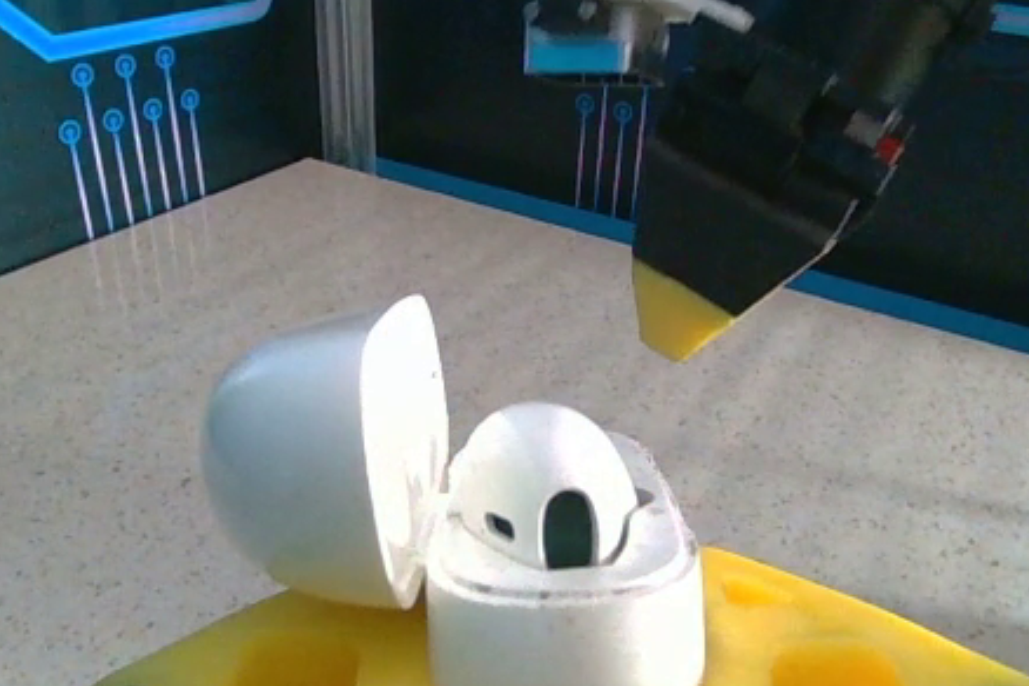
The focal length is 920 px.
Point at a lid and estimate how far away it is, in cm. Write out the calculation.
Location: (325, 454)
Edges: (325, 323), (325, 597)
Apparent span = 597 - 323 = 274 px
Actual span: about 1.9 cm
Depth = focal length * actual span / apparent span = 920 * 1.9 / 274 = 6.4 cm
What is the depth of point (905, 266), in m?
0.703
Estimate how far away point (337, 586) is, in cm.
6.2
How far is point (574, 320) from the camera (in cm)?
63.1
